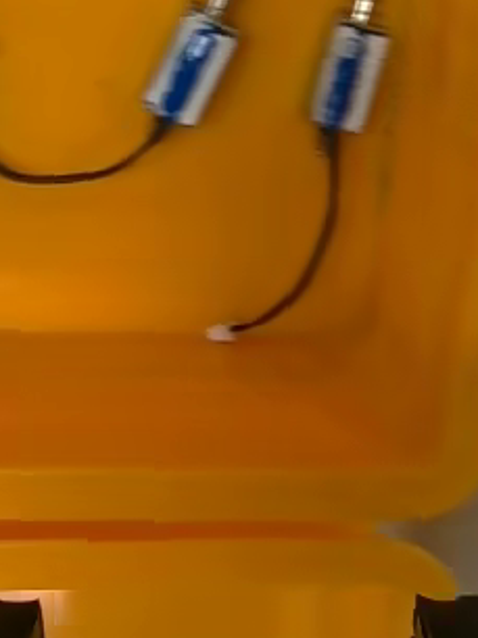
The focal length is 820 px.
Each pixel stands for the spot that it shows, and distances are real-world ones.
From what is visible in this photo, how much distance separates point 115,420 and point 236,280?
2.37 inches

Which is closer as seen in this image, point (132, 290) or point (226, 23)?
point (226, 23)

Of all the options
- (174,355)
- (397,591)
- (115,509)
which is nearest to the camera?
(115,509)

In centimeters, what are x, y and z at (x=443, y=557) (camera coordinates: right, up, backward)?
(7.4, -8.6, -30.7)

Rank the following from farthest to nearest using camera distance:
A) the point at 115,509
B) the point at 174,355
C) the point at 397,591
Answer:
the point at 174,355, the point at 397,591, the point at 115,509

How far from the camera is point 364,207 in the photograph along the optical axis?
0.813 ft

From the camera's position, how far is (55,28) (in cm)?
21.8

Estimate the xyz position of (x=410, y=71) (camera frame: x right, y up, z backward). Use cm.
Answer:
(4.9, 7.1, -23.1)

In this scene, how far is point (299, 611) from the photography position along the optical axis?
30.7 centimetres

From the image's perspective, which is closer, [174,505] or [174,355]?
[174,505]

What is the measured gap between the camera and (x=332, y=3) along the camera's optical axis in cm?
22.2

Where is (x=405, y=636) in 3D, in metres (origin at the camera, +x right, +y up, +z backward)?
(0.045, -0.085, -0.229)

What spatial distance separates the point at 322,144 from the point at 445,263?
5.5cm

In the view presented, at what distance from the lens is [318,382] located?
0.243 meters

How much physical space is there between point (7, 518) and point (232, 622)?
13.1 centimetres

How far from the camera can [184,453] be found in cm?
20.9

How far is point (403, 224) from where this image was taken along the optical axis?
0.775 feet

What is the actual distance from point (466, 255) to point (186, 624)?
18.3 cm

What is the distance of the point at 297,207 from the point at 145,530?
0.102 m

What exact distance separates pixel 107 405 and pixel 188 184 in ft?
0.222

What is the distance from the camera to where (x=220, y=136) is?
0.235 m

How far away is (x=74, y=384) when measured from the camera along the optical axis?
0.763ft

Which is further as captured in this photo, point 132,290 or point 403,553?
point 132,290
